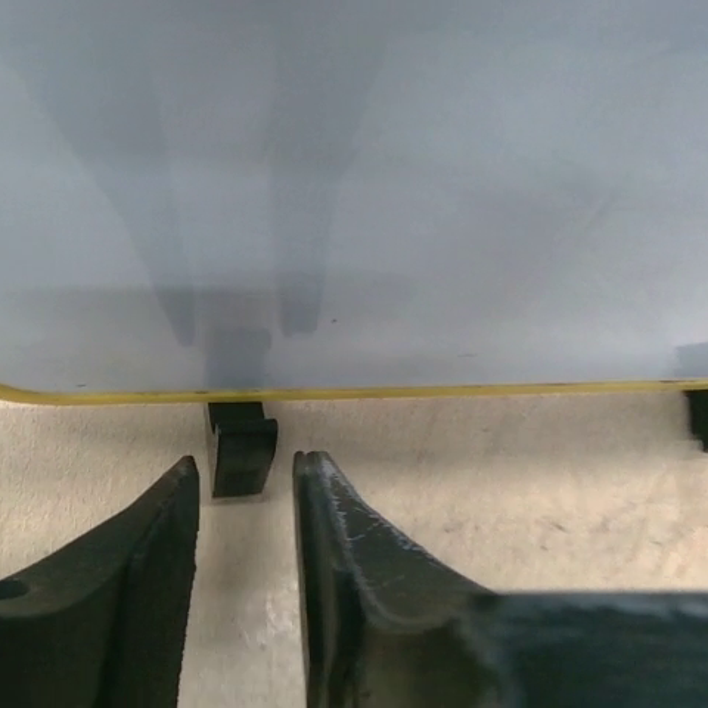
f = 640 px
the whiteboard at <186, 195> left-right offset: 4 mm to the left
measured depth of the whiteboard at <186, 195>: 70 mm
